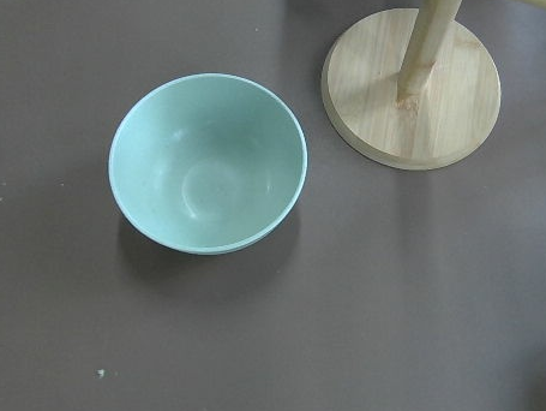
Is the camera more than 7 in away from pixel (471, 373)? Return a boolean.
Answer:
True
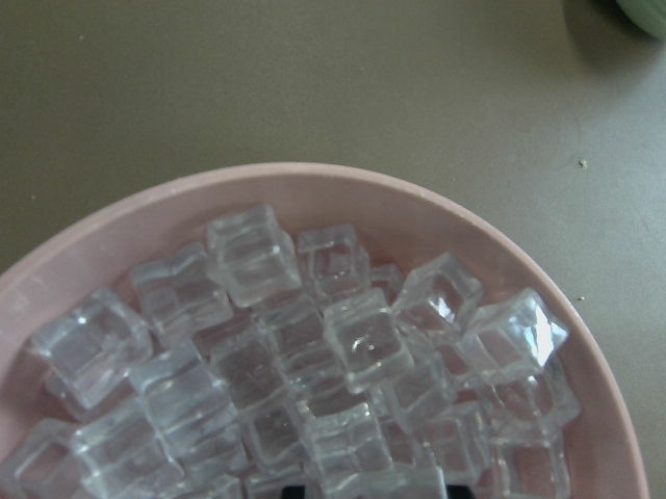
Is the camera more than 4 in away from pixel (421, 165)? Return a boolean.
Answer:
True
